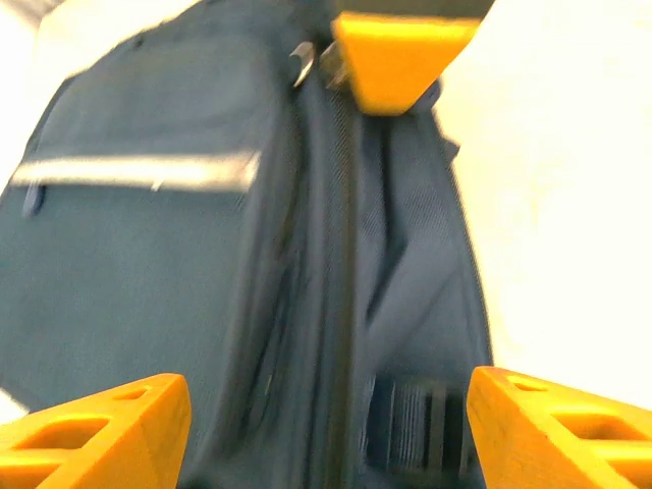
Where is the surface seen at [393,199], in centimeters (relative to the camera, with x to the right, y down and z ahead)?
(2.7, -1.6, 14.9)

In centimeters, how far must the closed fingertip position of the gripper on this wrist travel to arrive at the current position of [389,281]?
6.0

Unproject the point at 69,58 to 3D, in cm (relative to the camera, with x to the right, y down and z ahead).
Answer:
(-29.7, -21.6, 46.3)

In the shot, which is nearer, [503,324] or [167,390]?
[167,390]

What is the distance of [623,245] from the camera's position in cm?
16.9

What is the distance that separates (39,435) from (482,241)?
186 millimetres

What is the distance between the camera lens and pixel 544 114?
199mm

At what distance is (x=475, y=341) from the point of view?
144 millimetres

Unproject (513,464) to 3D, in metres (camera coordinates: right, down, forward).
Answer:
(0.035, 0.041, 0.072)

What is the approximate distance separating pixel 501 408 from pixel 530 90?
185mm

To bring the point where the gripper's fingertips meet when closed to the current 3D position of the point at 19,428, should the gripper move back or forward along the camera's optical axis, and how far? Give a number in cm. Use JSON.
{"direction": "back", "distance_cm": 2.6}

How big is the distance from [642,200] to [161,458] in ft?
0.669

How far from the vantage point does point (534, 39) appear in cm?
21.1

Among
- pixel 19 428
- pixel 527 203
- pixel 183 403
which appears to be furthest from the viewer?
pixel 527 203

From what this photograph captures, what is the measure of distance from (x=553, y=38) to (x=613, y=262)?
0.399 feet

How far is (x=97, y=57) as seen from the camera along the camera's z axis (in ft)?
1.422

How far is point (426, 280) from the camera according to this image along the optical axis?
0.145 meters

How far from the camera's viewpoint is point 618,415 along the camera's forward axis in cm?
6.7

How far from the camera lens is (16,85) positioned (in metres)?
0.564

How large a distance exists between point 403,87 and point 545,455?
0.098 metres

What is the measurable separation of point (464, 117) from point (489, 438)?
18.0 cm

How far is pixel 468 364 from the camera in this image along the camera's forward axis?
0.468 ft

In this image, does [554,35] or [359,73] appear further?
[554,35]

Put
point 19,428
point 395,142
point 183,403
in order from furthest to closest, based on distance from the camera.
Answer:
point 395,142
point 183,403
point 19,428

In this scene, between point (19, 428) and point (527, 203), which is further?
point (527, 203)

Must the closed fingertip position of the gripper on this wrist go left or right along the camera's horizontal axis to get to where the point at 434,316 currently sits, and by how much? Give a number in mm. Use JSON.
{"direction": "right", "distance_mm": 40}

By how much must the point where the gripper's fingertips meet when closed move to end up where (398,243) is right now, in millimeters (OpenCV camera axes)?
(28, -33, 53)
